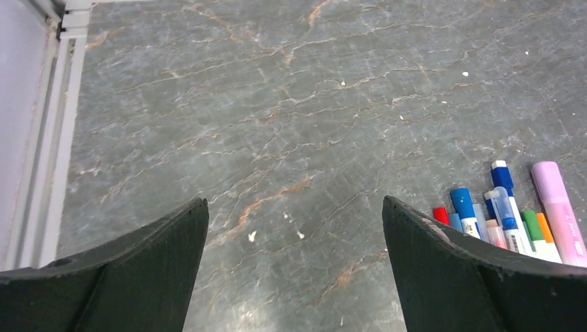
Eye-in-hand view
[request] How long is the lilac cap at [547, 176] in cm? Roughly is fine. Digits only.
[reply] 4
[request] Quick one: depth of the pink pen at [553, 195] in cm? Roughly is fine. Digits only.
[reply] 31
